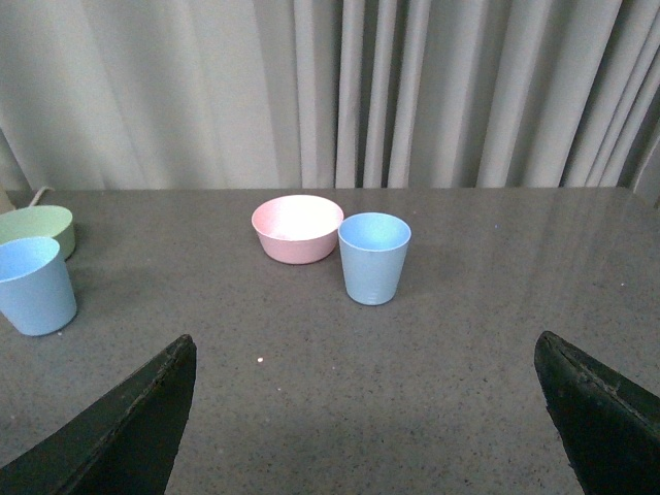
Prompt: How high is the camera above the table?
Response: 30.4 cm

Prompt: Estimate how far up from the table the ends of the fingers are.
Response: 23.0 cm

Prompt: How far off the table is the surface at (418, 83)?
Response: 17.7 cm

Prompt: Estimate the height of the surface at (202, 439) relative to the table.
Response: 0.0 cm

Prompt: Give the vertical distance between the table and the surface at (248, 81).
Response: 17.8 cm

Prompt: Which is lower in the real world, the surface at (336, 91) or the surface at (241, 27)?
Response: the surface at (336, 91)

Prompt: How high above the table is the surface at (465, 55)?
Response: 21.4 cm

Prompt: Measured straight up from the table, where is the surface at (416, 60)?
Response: 21.0 cm

